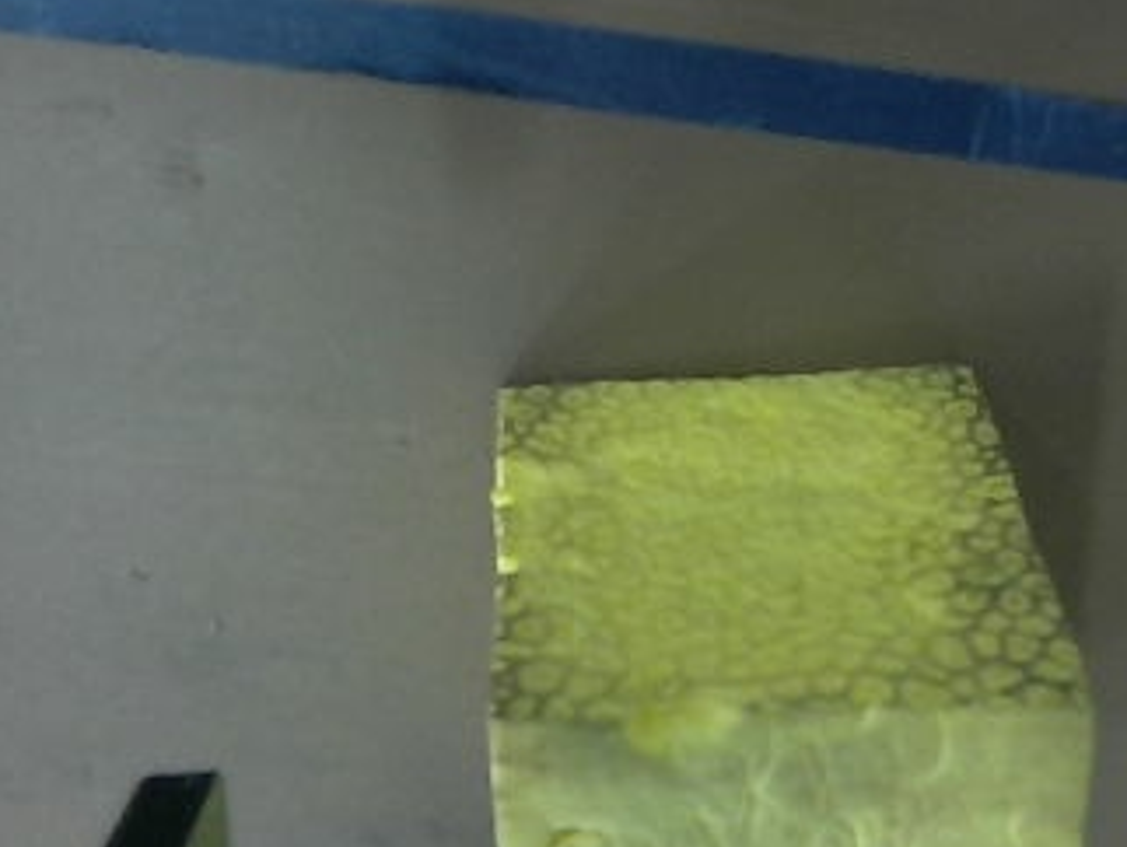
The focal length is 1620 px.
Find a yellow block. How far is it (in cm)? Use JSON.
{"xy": [789, 715], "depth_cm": 15.2}
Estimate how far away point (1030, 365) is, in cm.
20.3
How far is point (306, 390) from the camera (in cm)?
20.4
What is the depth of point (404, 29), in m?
0.18
